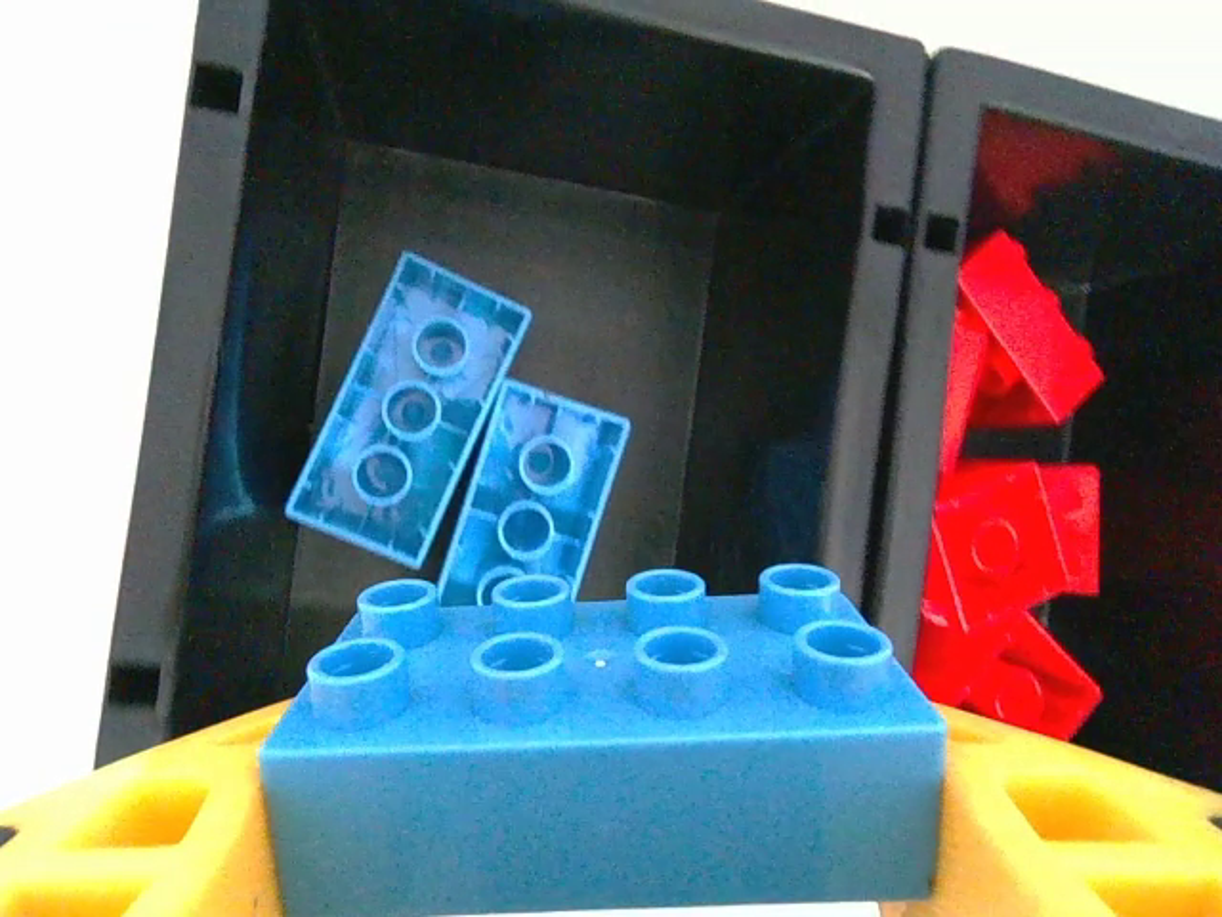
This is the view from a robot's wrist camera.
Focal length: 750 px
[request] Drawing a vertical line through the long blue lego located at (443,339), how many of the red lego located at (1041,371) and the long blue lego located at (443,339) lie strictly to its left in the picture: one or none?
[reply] None.
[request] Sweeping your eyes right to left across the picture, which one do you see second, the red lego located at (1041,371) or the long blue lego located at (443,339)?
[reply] The long blue lego.
